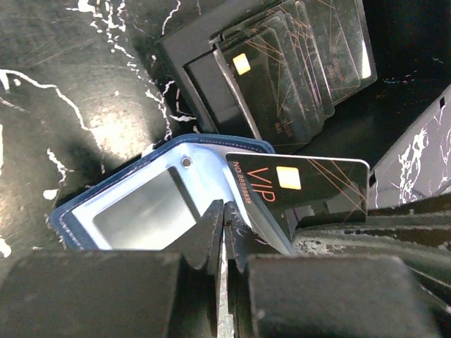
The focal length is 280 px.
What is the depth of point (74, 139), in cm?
14.4
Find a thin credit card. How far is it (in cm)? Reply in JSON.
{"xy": [304, 190], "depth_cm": 10.7}
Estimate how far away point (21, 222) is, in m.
0.138
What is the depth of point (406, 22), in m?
0.201
